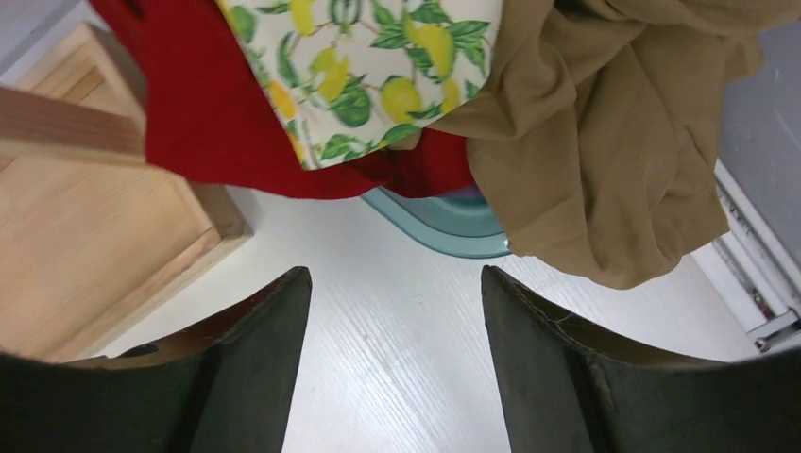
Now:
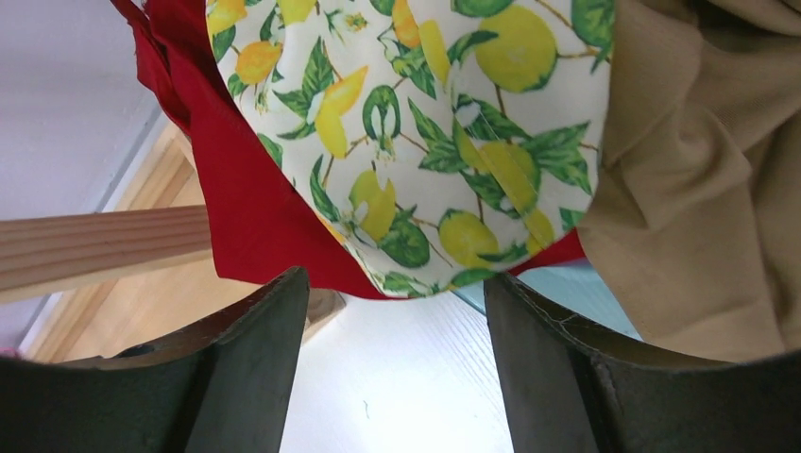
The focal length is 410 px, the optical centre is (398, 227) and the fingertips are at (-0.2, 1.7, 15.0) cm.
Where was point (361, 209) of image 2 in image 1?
[319, 77]
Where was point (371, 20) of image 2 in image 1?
out of view
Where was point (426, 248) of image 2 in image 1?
[368, 108]
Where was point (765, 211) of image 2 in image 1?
[584, 138]
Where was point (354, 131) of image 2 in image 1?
[321, 16]
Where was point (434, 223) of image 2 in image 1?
[378, 86]
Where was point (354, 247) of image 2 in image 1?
[303, 116]
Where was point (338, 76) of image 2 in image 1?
out of view
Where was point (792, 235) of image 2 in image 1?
[596, 153]
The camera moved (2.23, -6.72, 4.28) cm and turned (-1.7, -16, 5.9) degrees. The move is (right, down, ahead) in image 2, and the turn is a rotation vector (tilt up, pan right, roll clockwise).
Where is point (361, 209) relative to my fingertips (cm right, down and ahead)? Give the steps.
Match in image 1: (319, 77)
Lens distortion: small
Without the rotation = (319, 77) rotated by (1.7, 16, -5.9) degrees = (419, 69)
Shift in y = 69 - 209 = -140 px
Pixels from centre = 69 - 227 = -158 px
Depth = (focal length * move down - pixels from centre * move ahead) / shift = (410 * (-6.72) - (-158) * 4.28) / (-140) = (-2755.2 - (-676.24)) / (-140) = -2078.96 / (-140) = 14.8 cm
Right of the camera = (x - centre x) * depth / focal length = (361 - 398) * 14.8 / 410 = -1.3 cm
Down from the camera = (y - centre y) * depth / focal length = (209 - 227) * 14.8 / 410 = -0.6 cm
Offset = (right, down, depth) - fingertips = (-1.3, -0.6, 14.8) - (-0.2, 1.7, 15.0) = (-1.1, -2.3, -0.2) cm
If I closed now, would that point be between the fingertips? no
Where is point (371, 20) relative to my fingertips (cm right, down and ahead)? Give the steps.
Match in image 1: out of view, so can't triangulate
Depth by eye ≈ 13.4 cm
Right of the camera = (x - centre x) * depth / focal length = (371 - 398) * 13.4 / 410 = -0.9 cm
Down from the camera = (y - centre y) * depth / focal length = (20 - 227) * 13.4 / 410 = -6.8 cm
Offset = (right, down, depth) - fingertips = (-0.9, -6.8, 13.4) - (-0.2, 1.7, 15.0) = (-0.7, -8.5, -1.6) cm
If I closed now, would that point be between the fingertips? no
